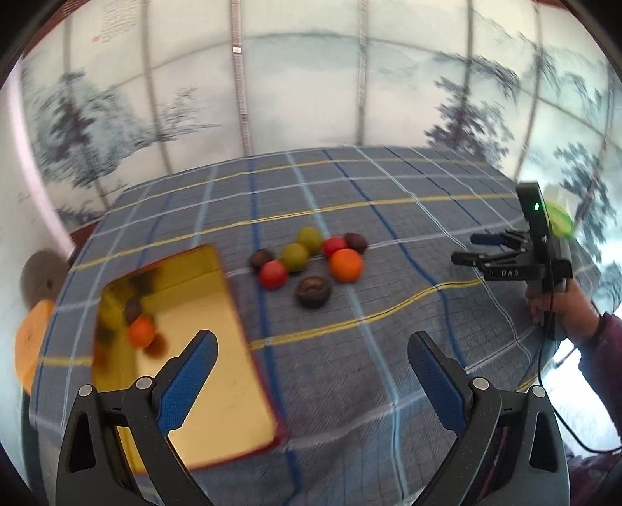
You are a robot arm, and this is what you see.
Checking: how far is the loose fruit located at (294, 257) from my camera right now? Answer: 28.7 cm
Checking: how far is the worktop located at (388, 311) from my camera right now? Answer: 26.1 cm
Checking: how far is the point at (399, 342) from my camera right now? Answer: 23.2 cm
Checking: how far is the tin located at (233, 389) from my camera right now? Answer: 20.0 cm
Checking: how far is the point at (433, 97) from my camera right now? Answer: 77.6 cm
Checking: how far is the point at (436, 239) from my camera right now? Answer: 35.0 cm
